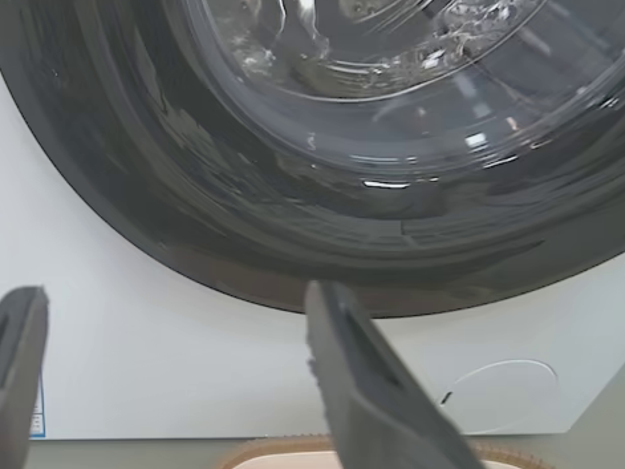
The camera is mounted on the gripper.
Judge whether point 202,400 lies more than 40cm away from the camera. Yes.
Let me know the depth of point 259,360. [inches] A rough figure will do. 21in.
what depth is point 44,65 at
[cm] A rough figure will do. 31cm.
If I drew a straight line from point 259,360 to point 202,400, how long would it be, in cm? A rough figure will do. 7cm.
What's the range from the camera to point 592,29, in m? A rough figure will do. 0.43m.
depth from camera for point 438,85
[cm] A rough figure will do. 44cm.
